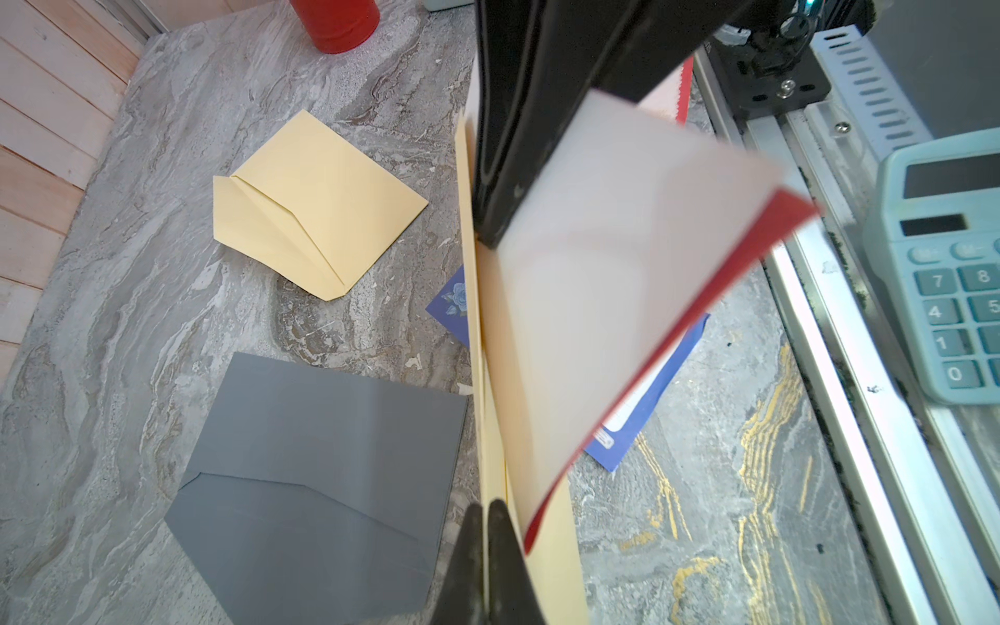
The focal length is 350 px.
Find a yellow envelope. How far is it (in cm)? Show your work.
Pixel: (314, 209)
Edges: (266, 264), (353, 147)
Apparent size = √((353 − 266)² + (264 − 147)²) = 146 px
True size ≈ 14.4 cm
Depth = focal length × true size ÷ apparent size = 350 × 14.4 ÷ 146 = 34.5 cm
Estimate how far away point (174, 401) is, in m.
0.303
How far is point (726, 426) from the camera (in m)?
0.222
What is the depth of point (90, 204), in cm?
41.6
